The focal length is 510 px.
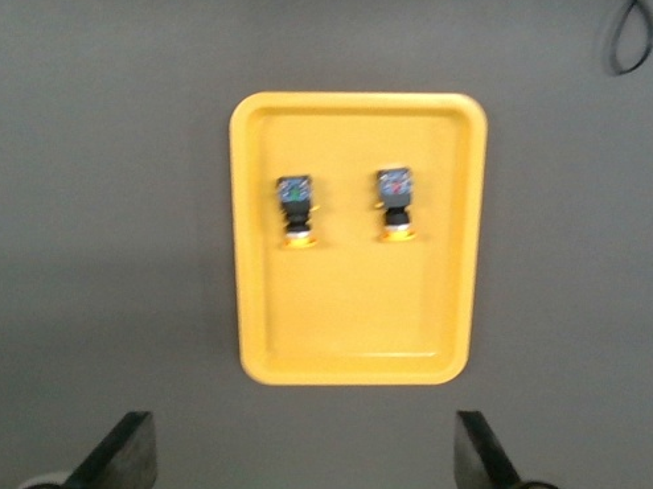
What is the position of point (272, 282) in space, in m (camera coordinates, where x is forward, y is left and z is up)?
(0.606, 0.063, -0.045)

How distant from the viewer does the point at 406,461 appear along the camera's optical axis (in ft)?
2.21

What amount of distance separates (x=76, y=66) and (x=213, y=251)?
24.7 cm

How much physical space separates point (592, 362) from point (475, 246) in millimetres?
232

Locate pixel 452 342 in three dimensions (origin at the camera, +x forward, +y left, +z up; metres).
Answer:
(0.607, -0.150, -0.117)

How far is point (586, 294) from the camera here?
610mm

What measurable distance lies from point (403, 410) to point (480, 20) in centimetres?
46.7

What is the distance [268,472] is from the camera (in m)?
0.68

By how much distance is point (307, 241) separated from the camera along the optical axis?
1.854ft

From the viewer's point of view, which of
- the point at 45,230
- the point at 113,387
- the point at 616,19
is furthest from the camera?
the point at 113,387

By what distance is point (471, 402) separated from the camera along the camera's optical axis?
650 mm

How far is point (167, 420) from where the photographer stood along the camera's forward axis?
65.8 centimetres

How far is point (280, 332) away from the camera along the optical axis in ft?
2.04

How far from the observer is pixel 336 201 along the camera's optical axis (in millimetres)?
581

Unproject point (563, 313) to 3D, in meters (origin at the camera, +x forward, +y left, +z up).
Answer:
(0.617, -0.288, -0.085)

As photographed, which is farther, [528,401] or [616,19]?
[528,401]

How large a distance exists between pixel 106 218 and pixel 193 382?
0.23 m

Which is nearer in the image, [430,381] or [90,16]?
[90,16]

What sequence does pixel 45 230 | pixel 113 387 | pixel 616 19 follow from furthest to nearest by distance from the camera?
pixel 113 387 > pixel 45 230 > pixel 616 19

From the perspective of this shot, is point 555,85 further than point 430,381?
No

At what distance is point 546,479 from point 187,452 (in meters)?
0.48

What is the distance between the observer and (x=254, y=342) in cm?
60.6

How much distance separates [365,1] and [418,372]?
0.42 m
